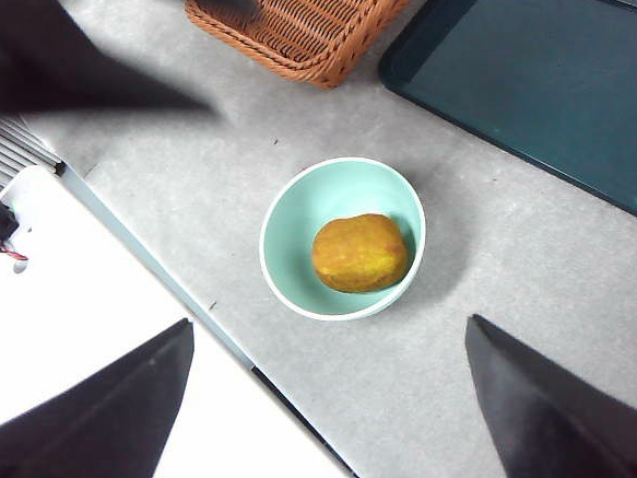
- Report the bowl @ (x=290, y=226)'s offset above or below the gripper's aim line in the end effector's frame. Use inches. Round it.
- down by 3 in
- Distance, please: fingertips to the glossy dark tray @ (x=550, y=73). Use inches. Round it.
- 14 in
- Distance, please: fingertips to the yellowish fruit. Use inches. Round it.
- 9 in
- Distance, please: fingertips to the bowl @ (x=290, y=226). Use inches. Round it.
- 10 in
